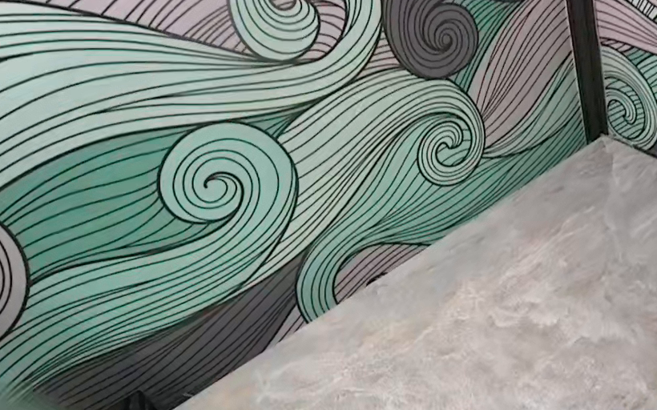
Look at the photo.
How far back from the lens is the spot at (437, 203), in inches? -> 31.9
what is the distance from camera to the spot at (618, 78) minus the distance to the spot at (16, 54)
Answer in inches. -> 4.9
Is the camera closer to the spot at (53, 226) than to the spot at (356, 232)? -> yes
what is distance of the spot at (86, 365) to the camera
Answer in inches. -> 29.7
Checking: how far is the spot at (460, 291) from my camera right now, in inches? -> 26.3
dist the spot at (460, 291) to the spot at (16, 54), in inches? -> 19.3
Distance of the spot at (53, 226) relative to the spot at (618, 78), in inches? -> 28.7
